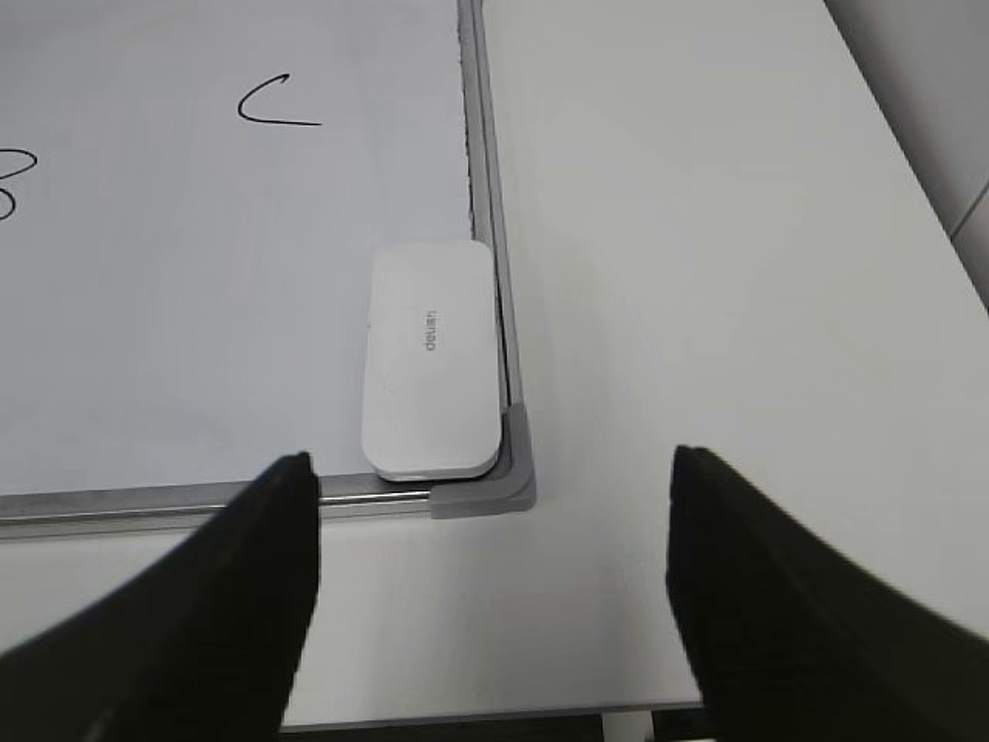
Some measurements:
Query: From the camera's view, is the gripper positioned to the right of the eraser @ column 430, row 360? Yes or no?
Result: yes
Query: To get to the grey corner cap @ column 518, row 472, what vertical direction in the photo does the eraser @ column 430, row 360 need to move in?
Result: down
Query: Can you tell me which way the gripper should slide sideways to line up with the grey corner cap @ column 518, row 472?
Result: right
